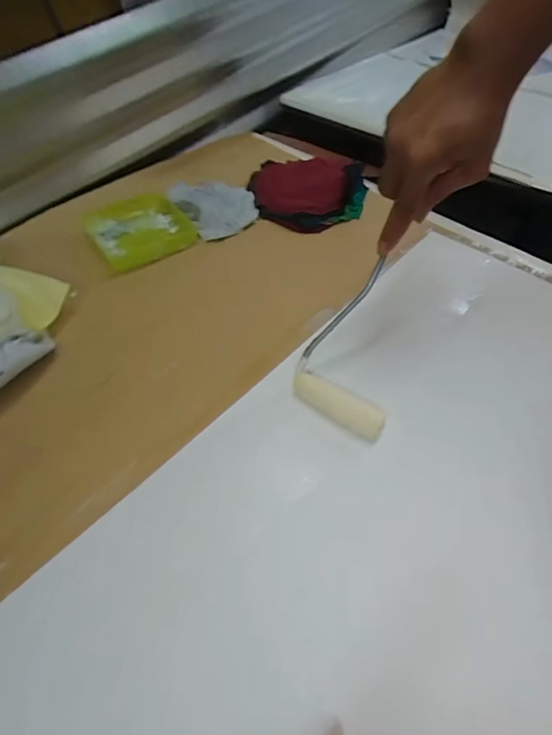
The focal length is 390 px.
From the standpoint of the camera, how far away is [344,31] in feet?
2.908

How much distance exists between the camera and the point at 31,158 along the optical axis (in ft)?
2.049

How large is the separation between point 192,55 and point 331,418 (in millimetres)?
659

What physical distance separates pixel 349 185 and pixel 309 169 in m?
0.092

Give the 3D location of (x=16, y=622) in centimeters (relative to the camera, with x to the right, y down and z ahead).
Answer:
(-19.5, 19.1, 29.0)

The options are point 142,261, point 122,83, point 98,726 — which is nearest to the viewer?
point 98,726

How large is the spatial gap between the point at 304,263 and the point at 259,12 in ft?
1.705

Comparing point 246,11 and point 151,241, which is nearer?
point 151,241

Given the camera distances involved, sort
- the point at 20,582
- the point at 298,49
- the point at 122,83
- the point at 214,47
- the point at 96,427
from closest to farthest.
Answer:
the point at 20,582
the point at 96,427
the point at 122,83
the point at 214,47
the point at 298,49

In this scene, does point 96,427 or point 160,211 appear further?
point 160,211

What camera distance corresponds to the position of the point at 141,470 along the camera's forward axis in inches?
14.40

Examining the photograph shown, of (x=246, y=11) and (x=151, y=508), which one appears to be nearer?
(x=151, y=508)

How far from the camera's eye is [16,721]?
260 mm

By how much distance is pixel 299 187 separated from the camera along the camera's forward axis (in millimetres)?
632

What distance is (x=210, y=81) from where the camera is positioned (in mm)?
710

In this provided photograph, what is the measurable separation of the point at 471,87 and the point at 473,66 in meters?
0.016

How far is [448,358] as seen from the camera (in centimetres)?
49.6

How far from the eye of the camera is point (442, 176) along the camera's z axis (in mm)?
318

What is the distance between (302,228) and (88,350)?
350 mm

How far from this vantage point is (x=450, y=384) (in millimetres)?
498

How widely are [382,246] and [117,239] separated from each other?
1.305 feet

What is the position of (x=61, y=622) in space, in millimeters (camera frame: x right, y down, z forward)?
(-164, 195, 296)

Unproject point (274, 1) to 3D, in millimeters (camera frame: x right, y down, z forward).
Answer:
(-3, -664, 700)
